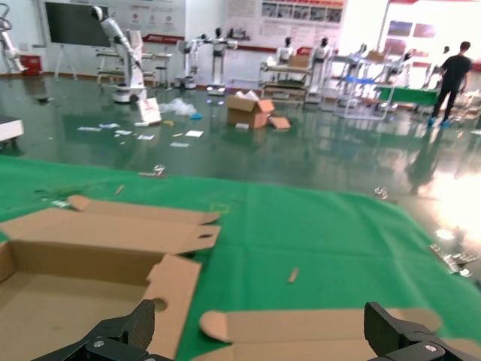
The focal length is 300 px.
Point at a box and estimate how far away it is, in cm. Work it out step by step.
Location: (249, 112)
Endpoints: (228, 110), (268, 114)
Size in pixels = √((268 − 228)² + (114 − 110)²) = 40 px
Physical size ≈ 57.3 cm
Distance = focal length × physical size / size in pixels = 300 × 57.3 / 40 = 429.8 cm
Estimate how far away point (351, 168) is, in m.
3.10
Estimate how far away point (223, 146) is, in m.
3.41
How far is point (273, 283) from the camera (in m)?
0.45
